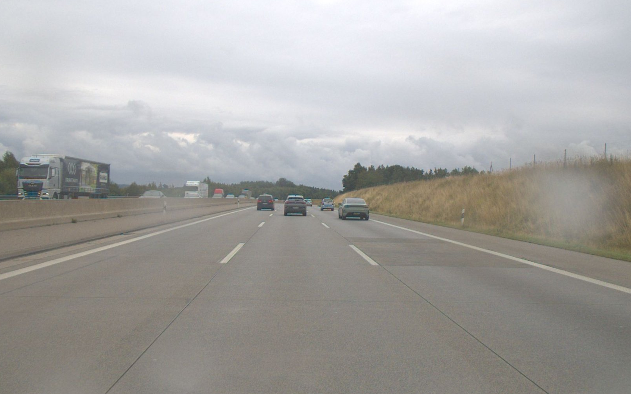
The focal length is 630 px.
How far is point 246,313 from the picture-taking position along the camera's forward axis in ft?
27.2

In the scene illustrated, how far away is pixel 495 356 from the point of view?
6.17 meters

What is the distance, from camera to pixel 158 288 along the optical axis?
406 inches

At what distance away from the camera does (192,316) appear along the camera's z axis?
8065 millimetres

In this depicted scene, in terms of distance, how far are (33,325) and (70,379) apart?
239cm

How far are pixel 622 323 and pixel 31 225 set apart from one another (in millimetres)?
18426

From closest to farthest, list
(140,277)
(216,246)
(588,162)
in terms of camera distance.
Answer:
(140,277) → (216,246) → (588,162)

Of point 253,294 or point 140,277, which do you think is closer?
point 253,294

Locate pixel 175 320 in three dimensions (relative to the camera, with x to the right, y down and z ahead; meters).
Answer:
(-1.71, 1.44, 7.73)

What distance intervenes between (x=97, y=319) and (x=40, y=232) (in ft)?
45.2

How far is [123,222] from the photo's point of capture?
94.8 feet

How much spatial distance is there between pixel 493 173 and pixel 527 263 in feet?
131

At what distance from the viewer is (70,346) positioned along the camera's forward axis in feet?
20.6

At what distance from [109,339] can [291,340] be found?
194 cm

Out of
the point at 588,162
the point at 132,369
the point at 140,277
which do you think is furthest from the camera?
the point at 588,162

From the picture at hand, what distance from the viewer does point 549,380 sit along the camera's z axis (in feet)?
17.8

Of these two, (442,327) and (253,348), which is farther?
(442,327)

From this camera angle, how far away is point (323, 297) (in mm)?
9584

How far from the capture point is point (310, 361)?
19.5 feet

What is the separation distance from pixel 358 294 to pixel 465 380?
455cm

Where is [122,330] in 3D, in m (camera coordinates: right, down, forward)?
(-2.19, 1.43, 7.12)

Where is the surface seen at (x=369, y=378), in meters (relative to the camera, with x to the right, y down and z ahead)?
(0.46, 1.46, 5.36)

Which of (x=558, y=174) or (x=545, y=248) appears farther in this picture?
(x=558, y=174)
